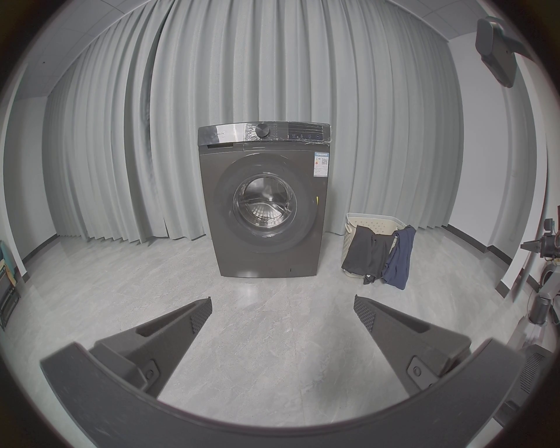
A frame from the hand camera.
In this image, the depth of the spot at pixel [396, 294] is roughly 70.2 centimeters.
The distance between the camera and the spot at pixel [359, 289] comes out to 78.0 centimeters.
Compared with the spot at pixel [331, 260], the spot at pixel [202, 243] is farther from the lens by 21.2 centimeters.
